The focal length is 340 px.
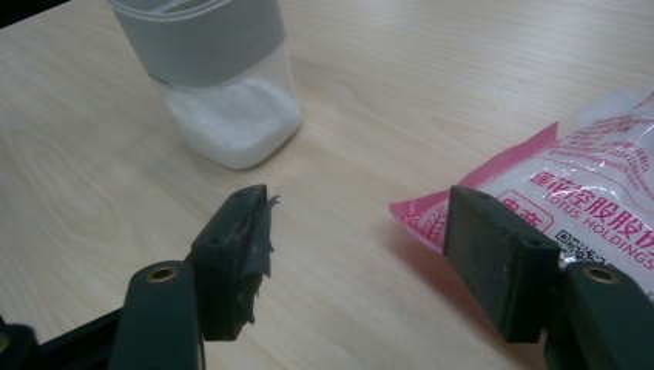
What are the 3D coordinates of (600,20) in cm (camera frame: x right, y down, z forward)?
(24.7, -14.8, 30.1)

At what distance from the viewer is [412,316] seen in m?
0.156

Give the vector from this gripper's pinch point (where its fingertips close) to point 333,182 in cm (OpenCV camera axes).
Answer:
(-0.4, -0.8, 9.9)

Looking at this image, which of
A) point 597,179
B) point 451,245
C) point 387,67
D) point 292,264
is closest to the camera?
point 451,245

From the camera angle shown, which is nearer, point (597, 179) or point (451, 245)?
point (451, 245)

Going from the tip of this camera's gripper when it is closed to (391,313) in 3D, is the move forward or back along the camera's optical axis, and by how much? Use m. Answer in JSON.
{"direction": "forward", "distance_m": 0.046}

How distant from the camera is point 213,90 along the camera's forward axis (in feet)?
0.576

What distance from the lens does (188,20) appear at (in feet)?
0.478

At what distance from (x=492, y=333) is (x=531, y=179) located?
0.070m

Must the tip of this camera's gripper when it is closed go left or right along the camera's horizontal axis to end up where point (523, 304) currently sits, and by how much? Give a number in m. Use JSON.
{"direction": "right", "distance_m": 0.032}

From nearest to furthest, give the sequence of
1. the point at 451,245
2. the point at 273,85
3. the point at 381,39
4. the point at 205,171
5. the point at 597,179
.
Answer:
the point at 451,245 < the point at 597,179 < the point at 273,85 < the point at 205,171 < the point at 381,39

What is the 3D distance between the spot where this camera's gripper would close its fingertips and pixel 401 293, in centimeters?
7.5

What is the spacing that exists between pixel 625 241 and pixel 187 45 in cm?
18.9

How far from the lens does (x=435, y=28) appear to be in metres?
0.319

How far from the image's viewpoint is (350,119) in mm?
247

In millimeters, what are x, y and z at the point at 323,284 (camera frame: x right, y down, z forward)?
(-2, 51, 171)

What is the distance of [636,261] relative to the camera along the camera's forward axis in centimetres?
10.8

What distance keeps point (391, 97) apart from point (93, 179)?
22.5cm

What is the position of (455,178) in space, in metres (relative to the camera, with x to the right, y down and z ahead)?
(0.078, -0.004, 0.204)

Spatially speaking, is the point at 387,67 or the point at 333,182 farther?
the point at 387,67

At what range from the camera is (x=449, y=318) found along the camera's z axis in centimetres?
15.4

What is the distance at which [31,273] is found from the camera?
19.2cm

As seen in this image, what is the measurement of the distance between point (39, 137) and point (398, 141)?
11.33 inches

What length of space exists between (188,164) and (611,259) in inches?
9.13

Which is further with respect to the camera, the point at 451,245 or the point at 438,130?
the point at 438,130

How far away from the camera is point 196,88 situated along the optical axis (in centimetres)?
17.3

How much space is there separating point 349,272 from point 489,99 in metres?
0.170
